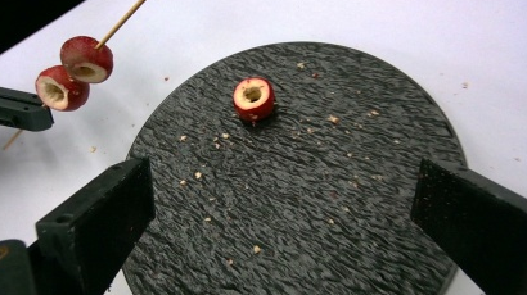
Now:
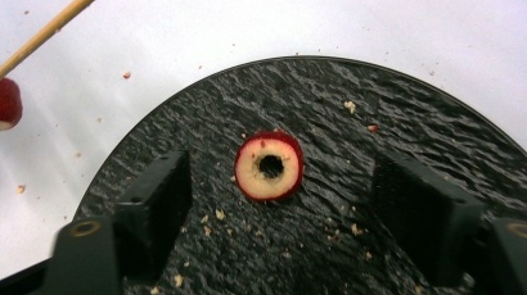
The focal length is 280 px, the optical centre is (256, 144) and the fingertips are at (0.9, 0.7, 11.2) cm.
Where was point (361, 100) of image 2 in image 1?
[307, 61]
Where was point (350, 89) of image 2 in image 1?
[300, 56]
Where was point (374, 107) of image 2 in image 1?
[315, 64]
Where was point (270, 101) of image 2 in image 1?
[253, 70]
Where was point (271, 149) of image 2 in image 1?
[253, 83]
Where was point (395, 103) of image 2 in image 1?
[327, 59]
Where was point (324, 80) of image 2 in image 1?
[284, 54]
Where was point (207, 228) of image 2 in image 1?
[206, 143]
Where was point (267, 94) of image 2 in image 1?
[252, 66]
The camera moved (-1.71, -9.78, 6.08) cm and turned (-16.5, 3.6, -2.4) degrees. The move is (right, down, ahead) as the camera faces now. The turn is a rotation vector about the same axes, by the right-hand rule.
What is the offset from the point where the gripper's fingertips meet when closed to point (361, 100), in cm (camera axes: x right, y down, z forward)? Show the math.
Same point in image 1: (307, 61)
Lens distortion: small
Without the rotation = (307, 61) rotated by (16.5, -3.6, 2.4) degrees = (300, -34)
Parallax in y = -34 - 100 = -134 px
Pixels from centre = -34 - 144 = -178 px
Depth = (focal length * move down - pixels from centre * move ahead) / parallax = (280 * (-9.78) - (-178) * 6.08) / (-134) = (-2738.4 - (-1082.24)) / (-134) = -1656.16 / (-134) = 12.4 cm
Right of the camera = (x - centre x) * depth / focal length = (361 - 256) * 12.4 / 280 = 4.7 cm
Down from the camera = (y - centre y) * depth / focal length = (100 - 144) * 12.4 / 280 = -1.9 cm
Offset = (right, down, depth) - fingertips = (4.7, -1.9, 12.4) - (0.9, 0.7, 11.2) = (3.8, -2.6, 1.2) cm
Between the fingers? no
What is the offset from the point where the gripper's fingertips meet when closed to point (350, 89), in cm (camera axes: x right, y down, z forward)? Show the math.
Same point in image 1: (300, 56)
Lens distortion: small
Without the rotation = (300, 56) rotated by (16.5, -3.6, 2.4) degrees = (293, -41)
Parallax in y = -41 - 89 = -130 px
Pixels from centre = -41 - 144 = -185 px
Depth = (focal length * move down - pixels from centre * move ahead) / parallax = (280 * (-9.78) - (-185) * 6.08) / (-130) = (-2738.4 - (-1124.8)) / (-130) = -1613.6 / (-130) = 12.4 cm
Right of the camera = (x - centre x) * depth / focal length = (350 - 256) * 12.4 / 280 = 4.2 cm
Down from the camera = (y - centre y) * depth / focal length = (89 - 144) * 12.4 / 280 = -2.4 cm
Offset = (right, down, depth) - fingertips = (4.2, -2.4, 12.4) - (0.9, 0.7, 11.2) = (3.3, -3.1, 1.2) cm
Between the fingers? no
